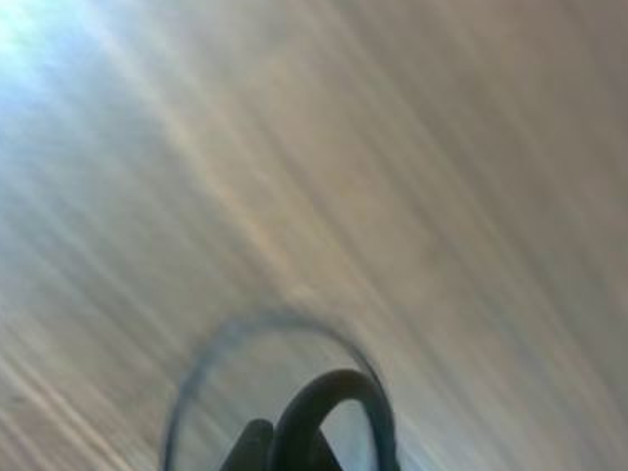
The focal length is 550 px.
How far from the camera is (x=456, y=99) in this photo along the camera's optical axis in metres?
0.374

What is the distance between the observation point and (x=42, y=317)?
11.32 inches

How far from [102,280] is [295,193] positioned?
0.124 m

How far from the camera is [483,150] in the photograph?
38.3 cm

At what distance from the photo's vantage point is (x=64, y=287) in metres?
0.291

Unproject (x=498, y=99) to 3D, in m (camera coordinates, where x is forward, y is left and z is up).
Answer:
(0.386, -0.127, 0.093)

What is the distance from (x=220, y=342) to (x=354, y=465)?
0.411 ft

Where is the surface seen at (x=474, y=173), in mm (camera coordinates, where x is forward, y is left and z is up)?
(381, -110, 42)

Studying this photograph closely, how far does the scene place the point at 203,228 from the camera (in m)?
0.317

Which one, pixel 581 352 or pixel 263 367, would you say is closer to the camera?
pixel 263 367

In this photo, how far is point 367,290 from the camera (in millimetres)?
355

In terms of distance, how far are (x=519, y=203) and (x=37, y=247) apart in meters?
0.316

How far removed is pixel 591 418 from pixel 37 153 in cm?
43.4

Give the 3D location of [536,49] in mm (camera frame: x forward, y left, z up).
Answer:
(395, -156, 131)

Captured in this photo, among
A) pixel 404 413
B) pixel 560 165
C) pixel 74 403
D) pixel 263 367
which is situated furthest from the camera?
pixel 560 165

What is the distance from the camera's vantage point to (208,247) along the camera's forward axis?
318mm

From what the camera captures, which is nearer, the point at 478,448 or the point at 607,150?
the point at 478,448

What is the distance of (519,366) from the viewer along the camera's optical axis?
400 mm

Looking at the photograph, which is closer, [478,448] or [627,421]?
[478,448]

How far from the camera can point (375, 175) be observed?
0.355 m

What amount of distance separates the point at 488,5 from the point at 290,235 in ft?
0.686

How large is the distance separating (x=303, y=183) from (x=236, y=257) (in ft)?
0.202

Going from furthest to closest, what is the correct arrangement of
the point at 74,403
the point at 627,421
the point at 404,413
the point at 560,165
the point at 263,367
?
the point at 627,421
the point at 560,165
the point at 404,413
the point at 263,367
the point at 74,403
